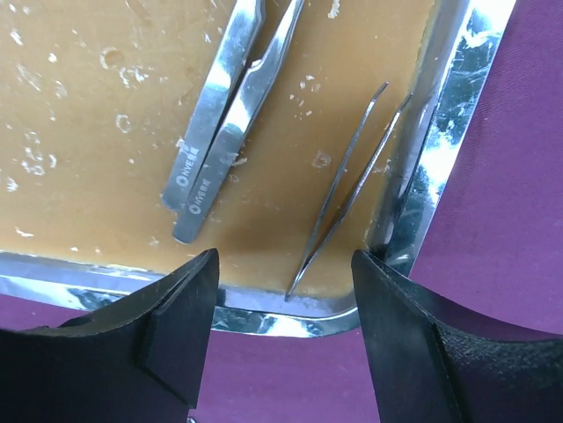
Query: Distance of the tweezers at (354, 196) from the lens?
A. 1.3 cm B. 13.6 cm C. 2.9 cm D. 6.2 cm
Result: B. 13.6 cm
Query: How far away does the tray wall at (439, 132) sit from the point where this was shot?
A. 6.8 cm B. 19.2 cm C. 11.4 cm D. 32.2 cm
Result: C. 11.4 cm
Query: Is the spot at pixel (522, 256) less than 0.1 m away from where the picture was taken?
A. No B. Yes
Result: A. No
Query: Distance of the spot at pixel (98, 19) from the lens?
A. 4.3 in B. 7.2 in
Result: A. 4.3 in
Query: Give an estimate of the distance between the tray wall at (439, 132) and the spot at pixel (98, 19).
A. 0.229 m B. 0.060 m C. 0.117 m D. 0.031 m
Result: C. 0.117 m
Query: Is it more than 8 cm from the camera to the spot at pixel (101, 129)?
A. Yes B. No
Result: A. Yes
